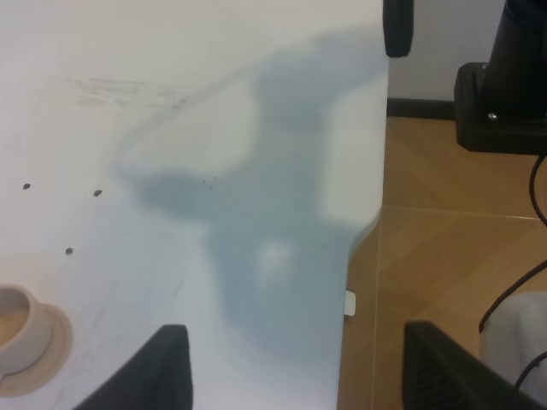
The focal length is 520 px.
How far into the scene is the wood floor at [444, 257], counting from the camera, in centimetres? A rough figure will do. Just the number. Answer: 128
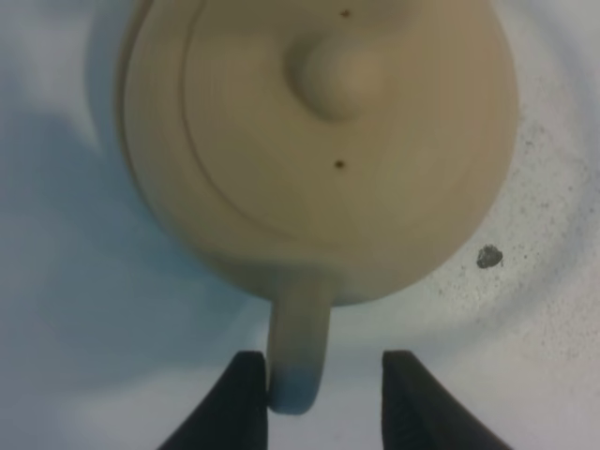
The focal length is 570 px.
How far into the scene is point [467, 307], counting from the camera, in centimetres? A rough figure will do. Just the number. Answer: 19
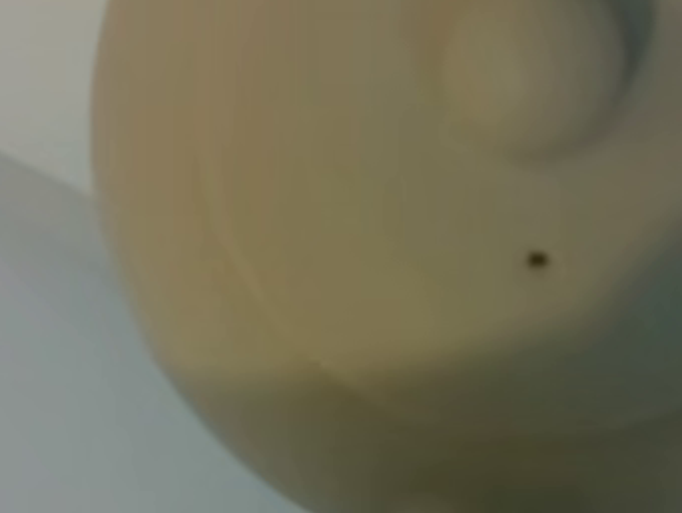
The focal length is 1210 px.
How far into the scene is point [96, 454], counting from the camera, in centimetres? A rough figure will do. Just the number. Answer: 44
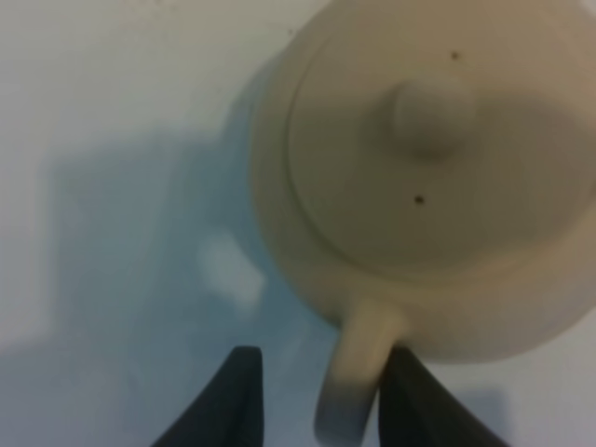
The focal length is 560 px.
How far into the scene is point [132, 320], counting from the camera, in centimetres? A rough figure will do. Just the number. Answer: 20
